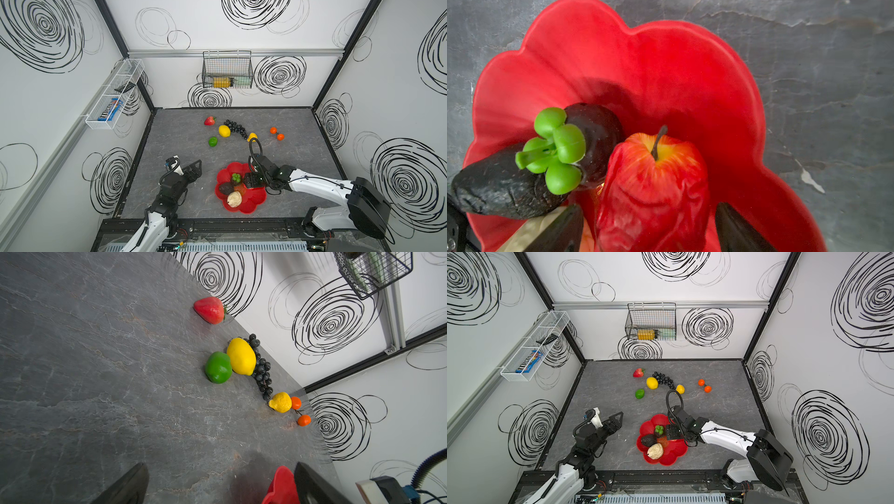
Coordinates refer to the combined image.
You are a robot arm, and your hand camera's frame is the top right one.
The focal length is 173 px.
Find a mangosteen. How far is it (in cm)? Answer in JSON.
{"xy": [600, 134], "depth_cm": 11.2}
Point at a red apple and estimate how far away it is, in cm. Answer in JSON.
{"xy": [655, 174], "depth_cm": 8.4}
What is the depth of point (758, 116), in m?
0.073
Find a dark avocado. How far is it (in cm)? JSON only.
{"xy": [495, 189], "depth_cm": 12.2}
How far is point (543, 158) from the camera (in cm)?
10.3
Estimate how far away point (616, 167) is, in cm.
9.1
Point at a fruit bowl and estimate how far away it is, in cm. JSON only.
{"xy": [647, 53], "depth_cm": 10.1}
